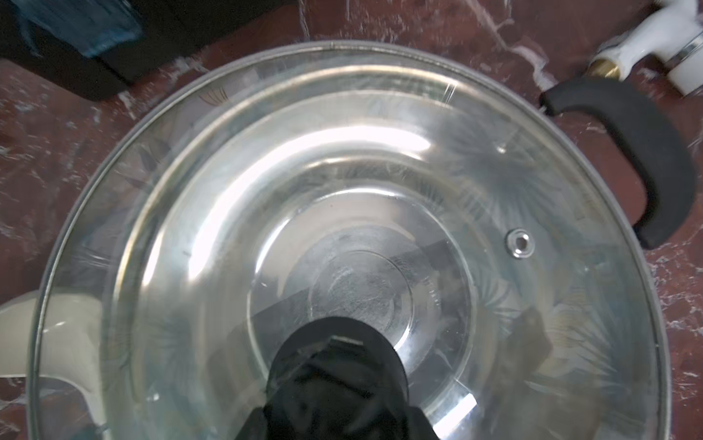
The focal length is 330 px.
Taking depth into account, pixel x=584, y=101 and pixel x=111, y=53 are 30.8 centimeters apart.
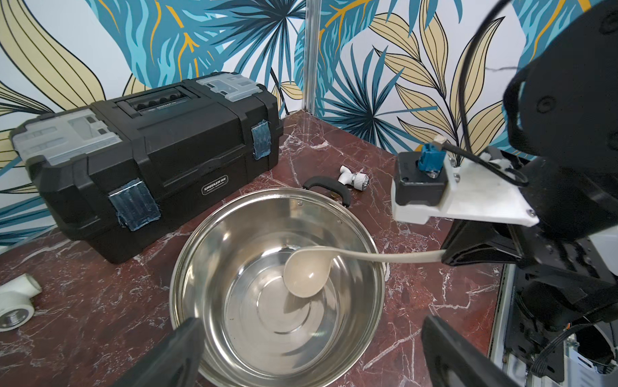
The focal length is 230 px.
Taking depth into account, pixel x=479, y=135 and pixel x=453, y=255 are 51.9 centimeters apart.
